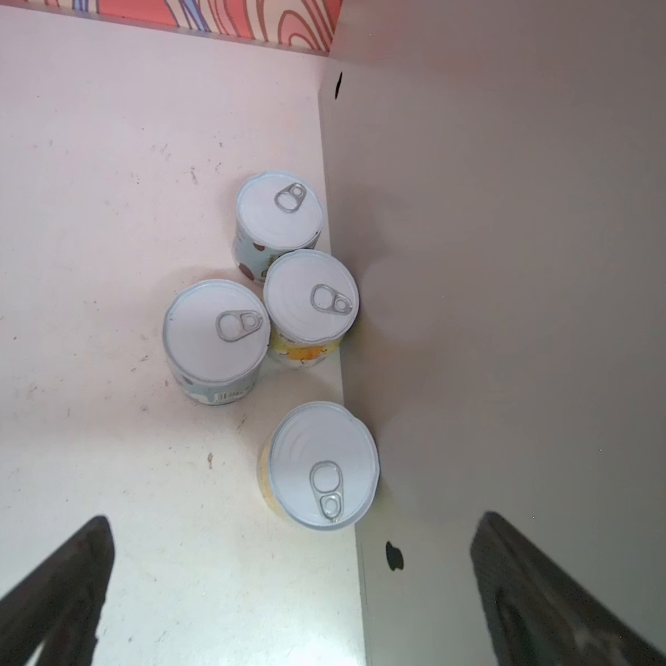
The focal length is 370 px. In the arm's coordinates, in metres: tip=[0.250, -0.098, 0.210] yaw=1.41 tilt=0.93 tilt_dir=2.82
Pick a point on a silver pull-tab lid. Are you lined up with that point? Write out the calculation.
Silver pull-tab lid: at (323, 464)
Going straight down, the gripper lands at: (229, 525)
Gap right in the picture ≈ 0.053 m
Gap up in the picture ≈ 0.034 m
Picture right, in the arm's axes = (cos(yaw), sin(yaw)) = (cos(1.41), sin(1.41)) = (0.160, 0.987)
Picture up, in the arm's axes = (-sin(yaw), cos(yaw)) = (-0.987, 0.160)
Move = gap right × picture right + gap up × picture up = 0.053 × (0.160, 0.987) + 0.034 × (-0.987, 0.160) = (-0.025, 0.058) m
Target = tip + move = (0.250, -0.098) + (-0.025, 0.058) = (0.225, -0.040) m
Length of the move = √((-0.025)² + 0.058²) = 0.063 m
Lined up (within 0.02 m)? 0.063 ≥ 0.02, so no
